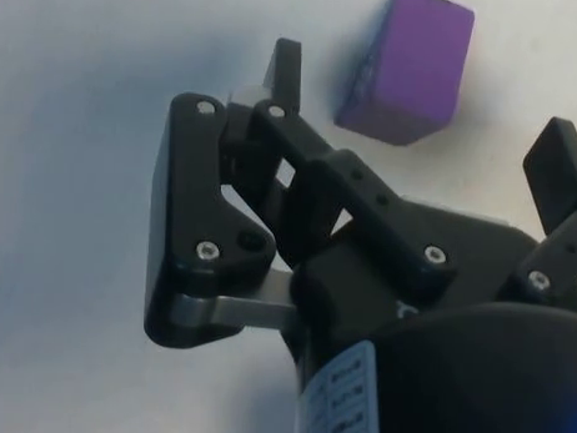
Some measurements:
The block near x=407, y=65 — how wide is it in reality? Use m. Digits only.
0.035
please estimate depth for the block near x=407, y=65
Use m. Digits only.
0.255
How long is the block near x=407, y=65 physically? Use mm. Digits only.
56
